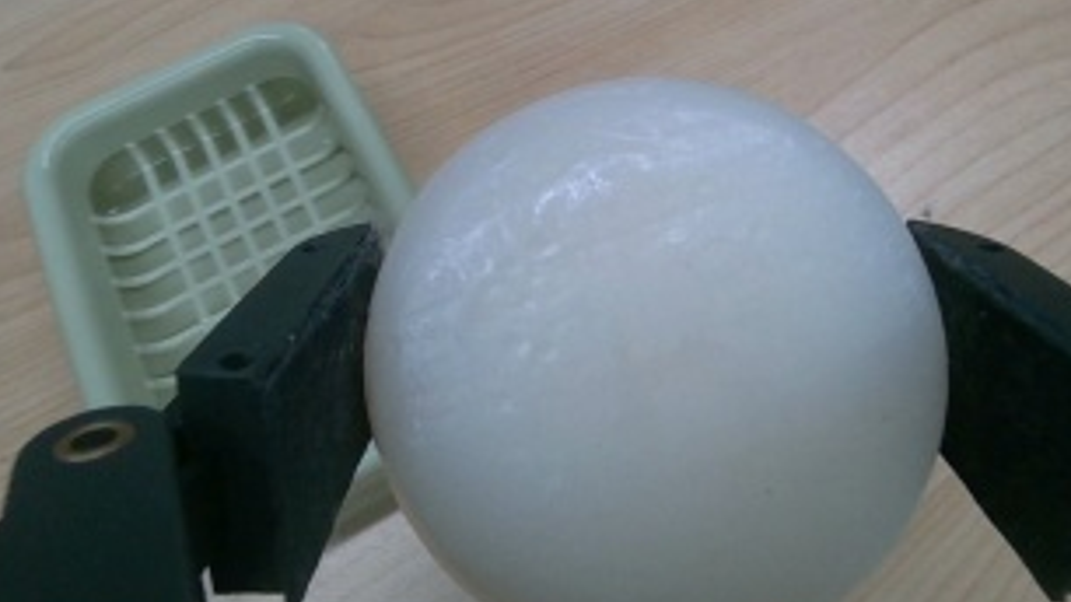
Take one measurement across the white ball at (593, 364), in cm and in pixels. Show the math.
Physical span ≈ 6.0 cm
Endpoints: (369, 364), (943, 364)
Span in the image = 943 - 369 = 574 px
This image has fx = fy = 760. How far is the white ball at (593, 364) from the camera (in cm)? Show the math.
Distance = focal length * physical span / span in the image = 760 * 6.0 / 574 = 7.9 cm
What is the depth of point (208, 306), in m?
0.190
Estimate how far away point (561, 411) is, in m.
0.073
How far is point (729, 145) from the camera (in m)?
0.080
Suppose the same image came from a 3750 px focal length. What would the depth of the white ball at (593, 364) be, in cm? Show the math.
Distance = focal length * physical span / span in the image = 3750 * 6.0 / 574 = 39.2 cm
